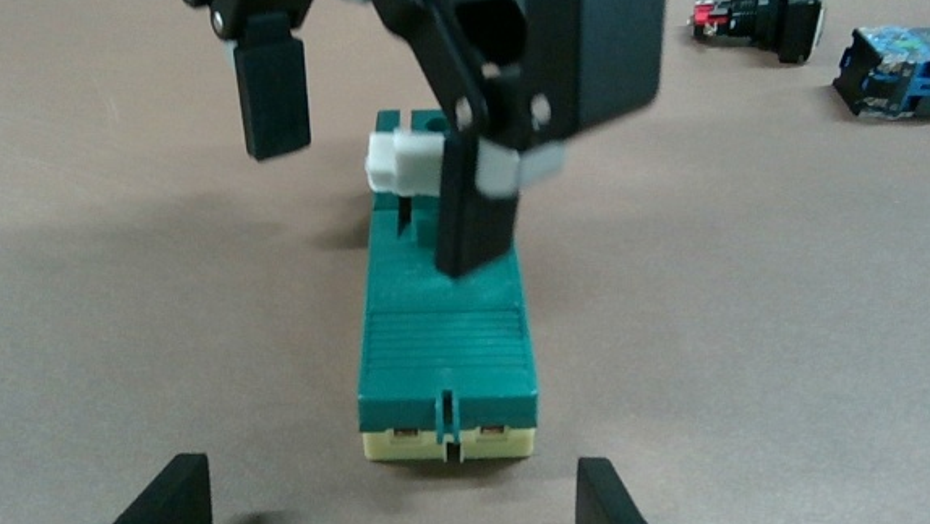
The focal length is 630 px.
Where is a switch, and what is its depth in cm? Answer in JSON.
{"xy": [444, 330], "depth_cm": 15.8}
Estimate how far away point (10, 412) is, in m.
0.17
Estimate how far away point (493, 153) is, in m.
0.13
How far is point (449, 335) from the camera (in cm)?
15.6
